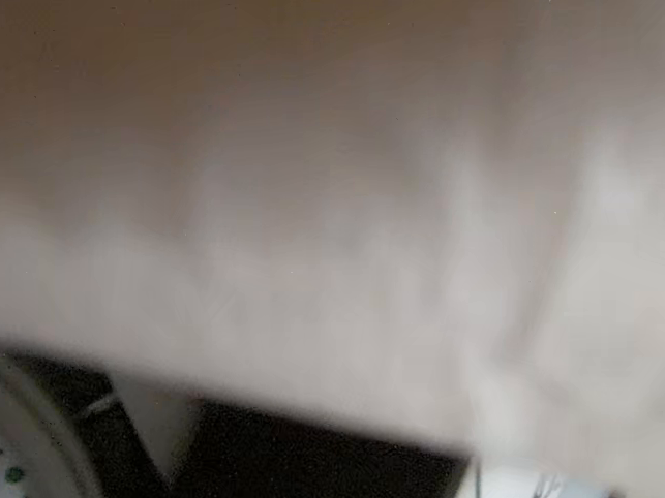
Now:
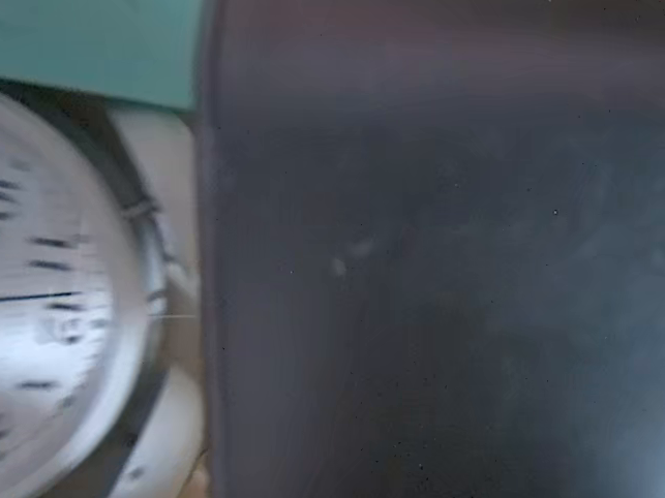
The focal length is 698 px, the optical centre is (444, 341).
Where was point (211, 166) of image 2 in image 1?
moved
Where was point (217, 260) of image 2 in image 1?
moved
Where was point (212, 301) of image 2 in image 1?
moved
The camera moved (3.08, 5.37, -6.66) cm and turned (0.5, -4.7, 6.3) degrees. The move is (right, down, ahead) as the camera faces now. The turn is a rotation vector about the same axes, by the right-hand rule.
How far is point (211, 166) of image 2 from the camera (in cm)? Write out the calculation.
In image 1: it moved, so can't triangulate
Depth by eye: about 5.5 cm
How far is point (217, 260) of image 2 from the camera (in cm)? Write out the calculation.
In image 1: it moved, so can't triangulate
Depth by eye: about 5.5 cm
